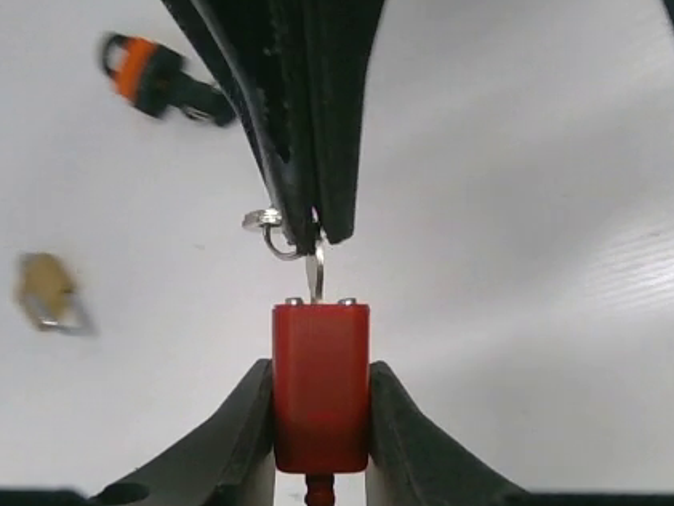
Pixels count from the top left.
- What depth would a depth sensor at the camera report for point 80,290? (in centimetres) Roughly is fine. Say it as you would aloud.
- Forty-seven centimetres
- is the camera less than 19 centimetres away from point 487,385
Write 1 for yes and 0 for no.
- 0
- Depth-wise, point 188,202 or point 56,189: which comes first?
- Point 188,202
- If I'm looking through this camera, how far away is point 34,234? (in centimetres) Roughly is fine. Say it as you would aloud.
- Fifty centimetres
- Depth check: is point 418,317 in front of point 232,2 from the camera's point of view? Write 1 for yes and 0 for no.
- 0
